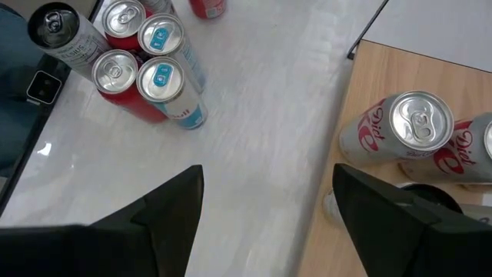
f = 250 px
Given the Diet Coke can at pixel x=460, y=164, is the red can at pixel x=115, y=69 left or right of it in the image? Left.
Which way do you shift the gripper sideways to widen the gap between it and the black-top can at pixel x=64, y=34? Right.
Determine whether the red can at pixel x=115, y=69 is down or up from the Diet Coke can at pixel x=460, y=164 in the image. Up.
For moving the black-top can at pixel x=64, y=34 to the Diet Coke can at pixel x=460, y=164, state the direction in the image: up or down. Down.
